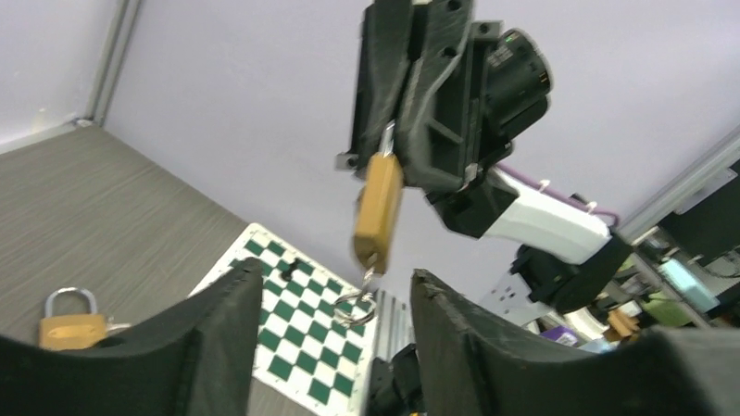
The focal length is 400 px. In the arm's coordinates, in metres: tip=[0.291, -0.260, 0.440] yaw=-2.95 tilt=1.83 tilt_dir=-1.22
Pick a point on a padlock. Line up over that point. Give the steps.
Padlock: at (380, 209)
Where the gripper would land: (338, 272)
Error right in the picture ≈ -0.003 m
Error up in the picture ≈ -0.005 m (as if seen from straight overhead; perspective puts the point's pixel above the landing spot)
Picture right, in the arm's axes = (cos(yaw), sin(yaw)) = (cos(-2.95), sin(-2.95)) = (-0.982, -0.190)
Picture up, in the arm's axes = (-sin(yaw), cos(yaw)) = (0.190, -0.982)
Move = error right * picture right + error up * picture up = -0.003 * (-0.982, -0.190) + (-0.005) * (0.190, -0.982) = (0.002, 0.005) m
Goal = tip + move = (0.291, -0.260) + (0.002, 0.005) = (0.293, -0.255) m
Distance to move = sqrt(0.002^2 + 0.005^2) = 0.005 m
Lined up already (within 0.02 m)? 0.005 < 0.02, so yes
